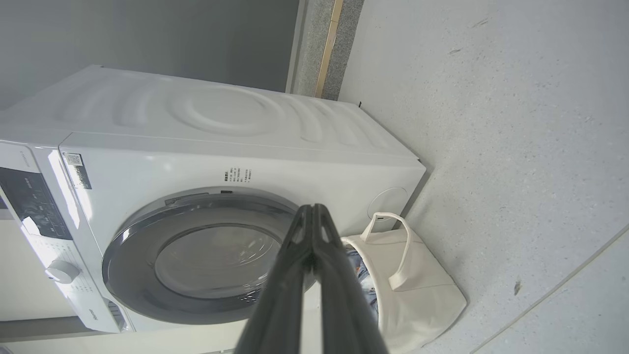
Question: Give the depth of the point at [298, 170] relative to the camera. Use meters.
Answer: It's 0.400 m away.

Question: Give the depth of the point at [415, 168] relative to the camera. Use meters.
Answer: It's 0.460 m away.

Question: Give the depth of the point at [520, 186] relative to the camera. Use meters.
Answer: It's 0.328 m away.

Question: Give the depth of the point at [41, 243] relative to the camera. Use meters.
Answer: It's 0.361 m away.

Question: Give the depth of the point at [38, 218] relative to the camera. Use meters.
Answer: It's 0.334 m away.

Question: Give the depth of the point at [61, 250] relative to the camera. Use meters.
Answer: It's 0.373 m away.

